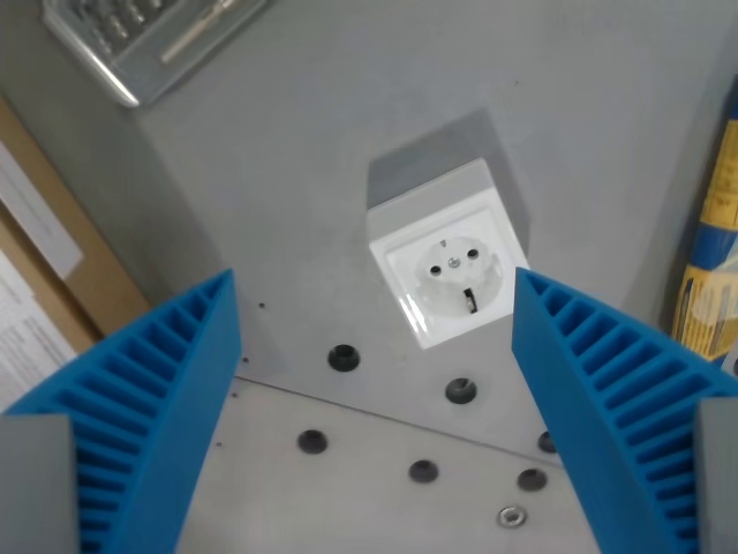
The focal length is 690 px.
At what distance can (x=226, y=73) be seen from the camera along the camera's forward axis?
0.326 metres

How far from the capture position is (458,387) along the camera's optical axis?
397 millimetres

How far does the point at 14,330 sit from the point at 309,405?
16.1cm

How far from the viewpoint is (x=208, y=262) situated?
1.206ft

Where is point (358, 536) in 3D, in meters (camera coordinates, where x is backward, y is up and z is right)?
(-0.446, -0.160, -0.009)

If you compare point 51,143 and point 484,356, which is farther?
point 484,356

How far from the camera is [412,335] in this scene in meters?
0.384

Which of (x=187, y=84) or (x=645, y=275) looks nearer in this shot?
(x=187, y=84)

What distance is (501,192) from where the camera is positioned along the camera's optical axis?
1.145 ft

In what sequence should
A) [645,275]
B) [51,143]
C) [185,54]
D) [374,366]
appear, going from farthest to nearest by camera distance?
1. [374,366]
2. [645,275]
3. [51,143]
4. [185,54]

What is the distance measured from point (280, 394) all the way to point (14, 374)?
0.452ft

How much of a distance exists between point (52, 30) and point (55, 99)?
3.4 centimetres

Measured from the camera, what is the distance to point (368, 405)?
0.404 metres

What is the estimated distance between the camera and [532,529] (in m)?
0.442

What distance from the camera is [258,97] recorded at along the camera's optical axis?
0.331 m

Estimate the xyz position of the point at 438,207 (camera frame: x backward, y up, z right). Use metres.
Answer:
(-0.313, 0.035, 0.030)

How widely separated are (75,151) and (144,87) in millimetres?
55

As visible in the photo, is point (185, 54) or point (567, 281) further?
point (567, 281)

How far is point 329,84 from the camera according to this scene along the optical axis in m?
0.328

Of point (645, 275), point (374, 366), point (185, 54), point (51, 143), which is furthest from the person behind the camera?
point (374, 366)

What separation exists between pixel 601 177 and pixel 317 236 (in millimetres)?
145

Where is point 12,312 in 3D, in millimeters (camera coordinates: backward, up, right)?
(-312, -12, -160)

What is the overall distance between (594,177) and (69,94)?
255 millimetres
